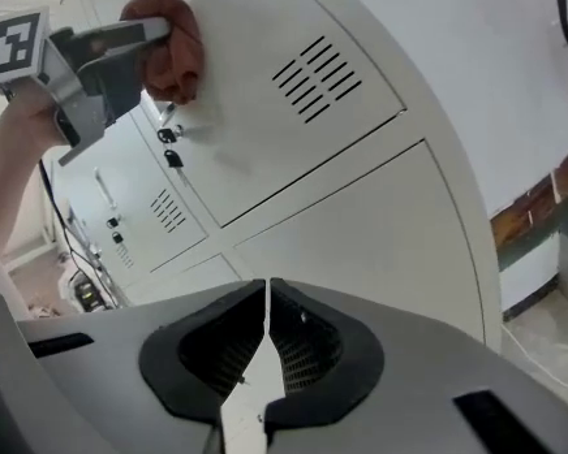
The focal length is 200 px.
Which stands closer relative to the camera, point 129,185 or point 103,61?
point 103,61

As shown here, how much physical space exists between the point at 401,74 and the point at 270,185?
17.0cm

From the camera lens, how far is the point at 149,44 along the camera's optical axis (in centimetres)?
11.6

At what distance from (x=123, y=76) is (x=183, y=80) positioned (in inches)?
2.79

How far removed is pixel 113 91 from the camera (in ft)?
0.435

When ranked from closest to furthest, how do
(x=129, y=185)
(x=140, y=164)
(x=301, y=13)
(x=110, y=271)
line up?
(x=301, y=13)
(x=140, y=164)
(x=129, y=185)
(x=110, y=271)

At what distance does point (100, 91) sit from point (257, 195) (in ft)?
0.692

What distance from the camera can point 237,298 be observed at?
89mm

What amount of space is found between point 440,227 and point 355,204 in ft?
0.312

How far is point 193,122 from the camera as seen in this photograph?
0.664ft

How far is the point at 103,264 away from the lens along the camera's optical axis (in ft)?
1.729

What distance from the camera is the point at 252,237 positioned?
0.840 feet

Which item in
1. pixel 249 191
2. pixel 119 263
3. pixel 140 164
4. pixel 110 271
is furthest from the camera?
pixel 110 271

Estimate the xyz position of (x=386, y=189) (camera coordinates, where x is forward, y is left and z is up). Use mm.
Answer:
(180, -100, 33)

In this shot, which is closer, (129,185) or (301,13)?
(301,13)

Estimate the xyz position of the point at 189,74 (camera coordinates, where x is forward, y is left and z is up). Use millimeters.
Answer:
(152, 98, 158)

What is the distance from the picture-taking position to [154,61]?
13.1 centimetres

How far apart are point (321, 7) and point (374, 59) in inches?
2.84

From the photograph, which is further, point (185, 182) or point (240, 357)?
point (185, 182)

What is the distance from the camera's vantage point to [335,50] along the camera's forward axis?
131 millimetres

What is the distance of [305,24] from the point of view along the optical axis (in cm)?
12.3

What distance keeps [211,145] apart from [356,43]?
0.618 ft

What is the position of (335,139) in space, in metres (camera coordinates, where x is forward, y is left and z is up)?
(0.172, -0.050, 0.080)
